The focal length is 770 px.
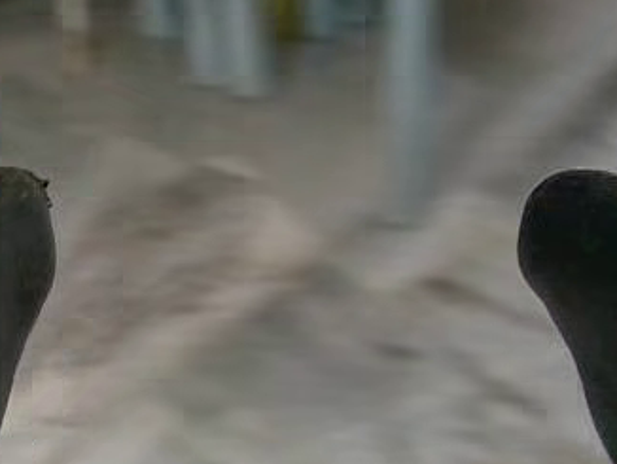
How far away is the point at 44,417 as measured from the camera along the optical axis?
968 millimetres

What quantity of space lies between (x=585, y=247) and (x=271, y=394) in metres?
0.90

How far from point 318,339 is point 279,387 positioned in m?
0.08

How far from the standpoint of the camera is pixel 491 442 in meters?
0.92

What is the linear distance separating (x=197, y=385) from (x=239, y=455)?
0.357ft

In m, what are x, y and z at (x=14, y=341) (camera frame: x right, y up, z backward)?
(-0.035, -0.013, -0.090)

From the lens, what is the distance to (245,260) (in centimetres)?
112.2

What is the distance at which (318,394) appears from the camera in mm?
965

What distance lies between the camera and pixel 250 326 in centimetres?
103.9

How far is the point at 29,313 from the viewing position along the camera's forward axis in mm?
94

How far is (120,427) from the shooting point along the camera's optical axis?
0.95 metres

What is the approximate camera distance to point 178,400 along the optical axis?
969 millimetres

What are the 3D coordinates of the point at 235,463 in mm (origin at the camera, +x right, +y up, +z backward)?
(-86, -266, -915)

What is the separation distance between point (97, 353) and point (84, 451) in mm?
139

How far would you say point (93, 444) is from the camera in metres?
0.94

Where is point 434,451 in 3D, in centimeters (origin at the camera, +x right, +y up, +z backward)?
(14.1, -24.9, -91.7)
